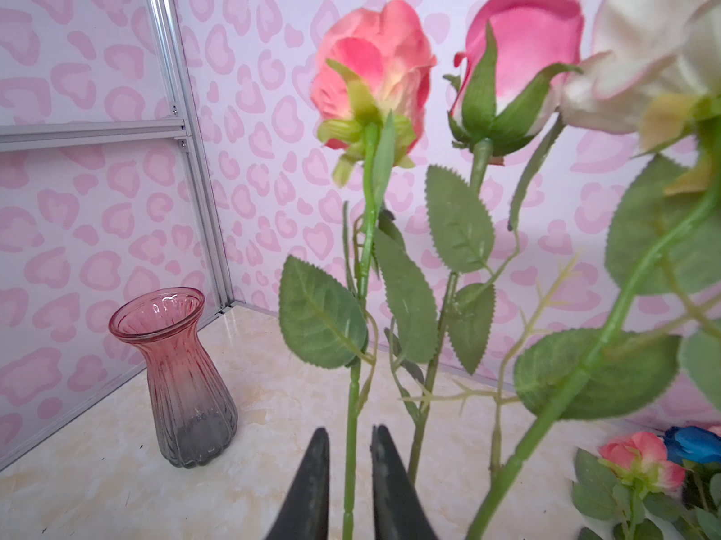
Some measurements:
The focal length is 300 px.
Tell me the distance between the camera and pixel [109, 308]. Reply in plain English. The depth of pixel [109, 308] is 22.3 inches.
Is pixel [548, 230] set back farther from the camera than pixel [396, 464]? Yes or no? Yes.
What's the distance from my viewpoint to pixel [202, 401]? Reply in plain English. From the lens, pixel [202, 401] is about 15.0 inches away.
Depth to pixel [287, 407], please. Reply in plain English. Measured from the camera, pixel [287, 407] is 19.4 inches away.
What's the camera depth reading for pixel [159, 482]? Reply in plain English. In this image, the depth of pixel [159, 482] is roughly 15.2 inches.
Tell me the distance from the viewpoint to pixel [8, 216]. Reply in plain English. The image puts pixel [8, 216] at a depth of 16.7 inches.
Judging from the image, how far is pixel [287, 407] from pixel [202, 401]? Reply in plain English. The real-world distance between pixel [287, 407] and pixel [202, 401] is approximately 5.9 inches.
Distance between pixel [396, 464] and pixel [548, 230] please
Reply in plain English. The vector from pixel [396, 464] to pixel [548, 230] has a length of 18.3 inches.
